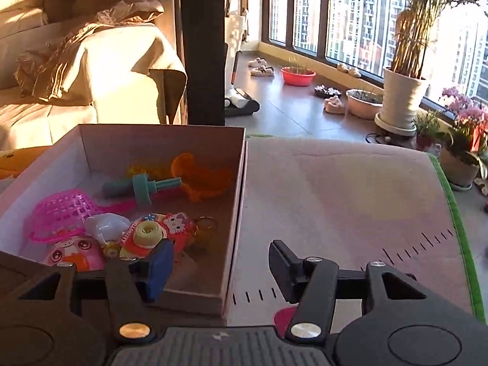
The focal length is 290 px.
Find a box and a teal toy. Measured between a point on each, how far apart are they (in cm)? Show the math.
Box: at (92, 153), depth ≈ 31.3 cm
Teal toy: at (139, 186), depth ≈ 24.9 cm
Offset in the image plane ≈ 8.6 cm
Depth offset = 31.3 - 24.9 = 6.4 cm
Straight-line distance = √(offset in the image plane² + depth offset²) = √(8.6² + 6.4²) = 10.7 cm
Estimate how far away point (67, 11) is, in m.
1.182
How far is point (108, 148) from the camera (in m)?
0.307
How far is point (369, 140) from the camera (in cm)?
165.4
